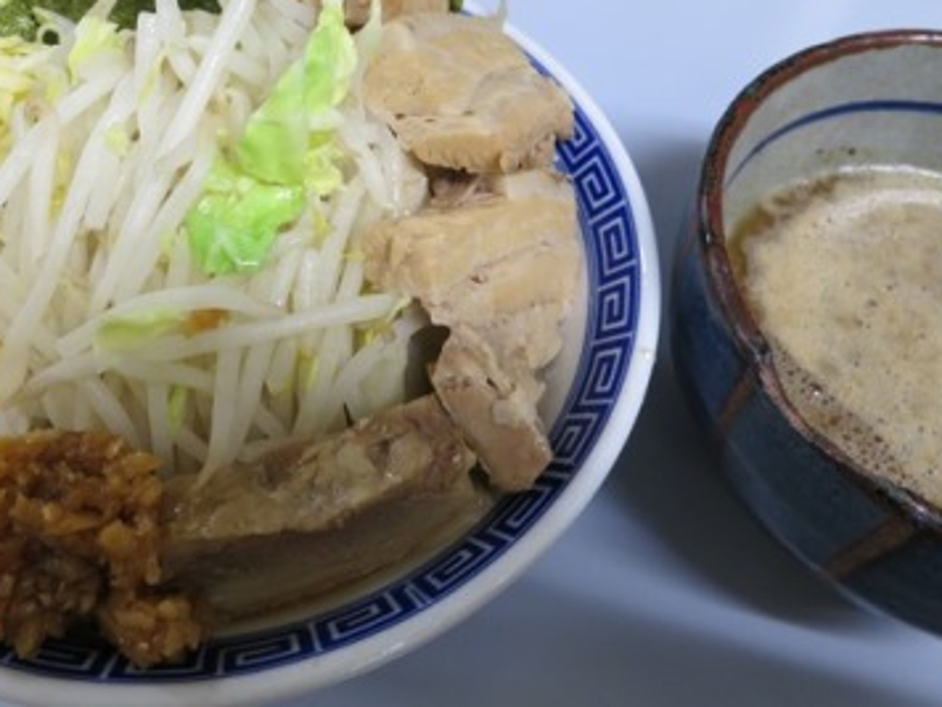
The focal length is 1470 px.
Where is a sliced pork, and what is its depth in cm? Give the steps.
Location: (321, 512)
Edge pixels: (165, 567), (472, 456)
Size in pixels = √((472 − 165)² + (567 − 456)²) = 326 px
Actual size ≈ 6.0 cm
Distance from the camera = focal length × actual size / size in pixels = 1470 × 6.0 / 326 = 27.1 cm
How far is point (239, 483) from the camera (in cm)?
27.2
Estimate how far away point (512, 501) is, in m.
0.281
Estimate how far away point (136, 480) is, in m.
0.270
